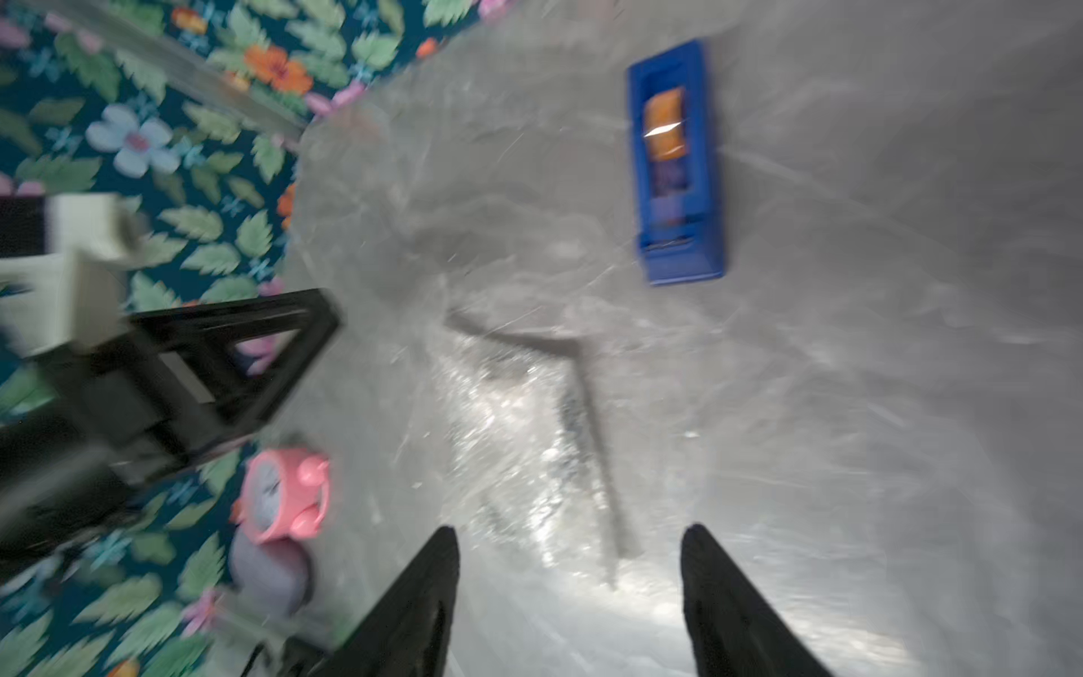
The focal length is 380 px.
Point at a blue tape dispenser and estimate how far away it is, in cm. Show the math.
Position in the image: (682, 247)
Endpoints: (634, 165), (714, 160)
Size in pixels = sqrt((714 - 634)^2 + (165 - 160)^2) = 80 px
Physical size ≈ 5.3 cm
Depth = focal length * physical size / size in pixels = 380 * 5.3 / 80 = 25.2 cm
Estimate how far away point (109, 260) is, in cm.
19.0
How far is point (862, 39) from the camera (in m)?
0.271
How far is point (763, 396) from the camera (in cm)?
26.8
